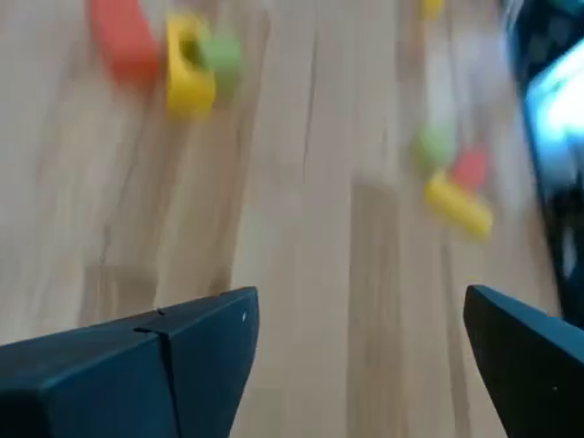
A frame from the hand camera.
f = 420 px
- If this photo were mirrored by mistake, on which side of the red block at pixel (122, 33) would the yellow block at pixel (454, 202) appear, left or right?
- Left
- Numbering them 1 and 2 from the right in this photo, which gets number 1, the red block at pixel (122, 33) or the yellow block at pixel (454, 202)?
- The yellow block
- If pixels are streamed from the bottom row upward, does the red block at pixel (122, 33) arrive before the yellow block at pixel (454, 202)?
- No
